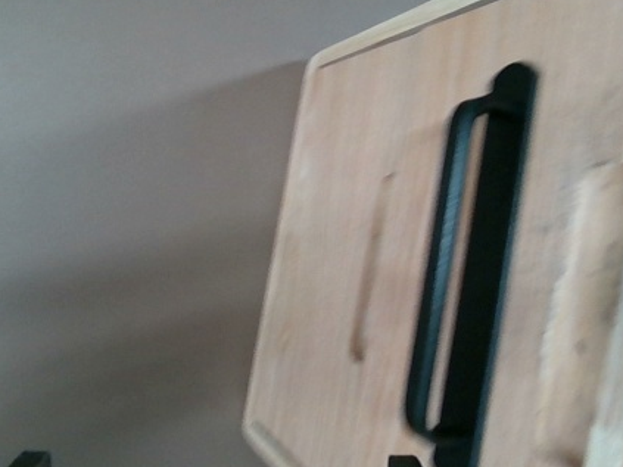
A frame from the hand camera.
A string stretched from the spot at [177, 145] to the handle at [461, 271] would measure 28.3 cm.
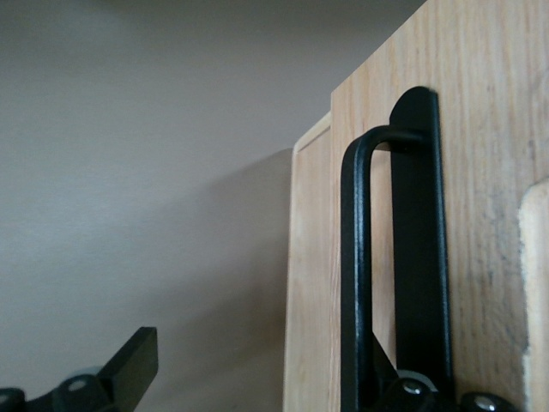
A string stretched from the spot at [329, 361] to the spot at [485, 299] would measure 14.0 cm.
